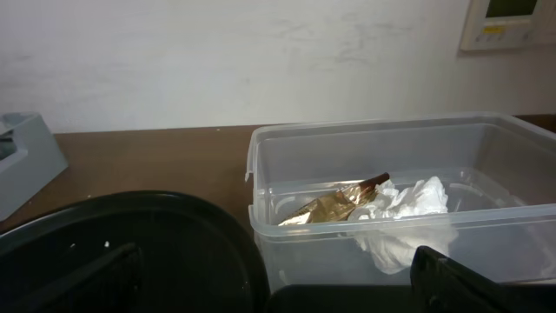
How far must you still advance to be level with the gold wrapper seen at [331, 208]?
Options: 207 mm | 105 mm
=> 207 mm
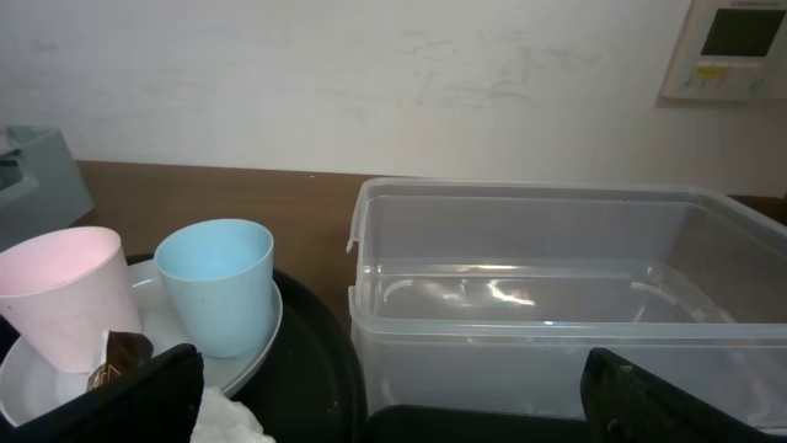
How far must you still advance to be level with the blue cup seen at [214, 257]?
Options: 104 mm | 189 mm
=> 189 mm
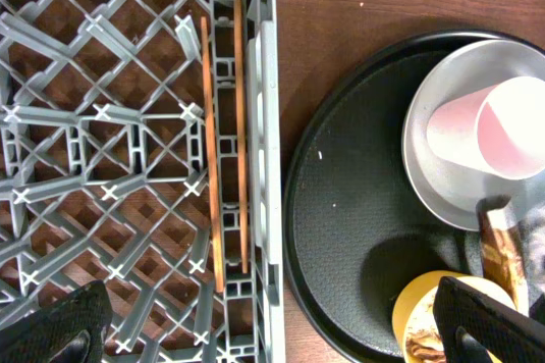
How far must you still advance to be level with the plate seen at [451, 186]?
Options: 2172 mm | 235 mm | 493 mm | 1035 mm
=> 235 mm
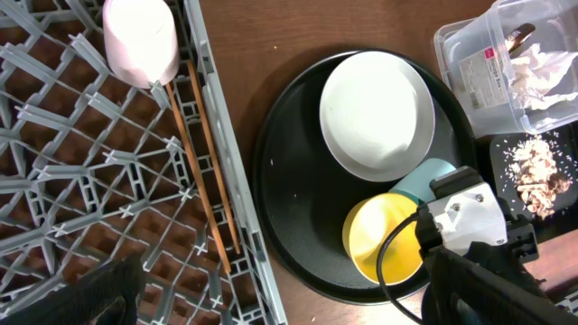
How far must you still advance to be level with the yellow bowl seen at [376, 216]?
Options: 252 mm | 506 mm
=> 252 mm
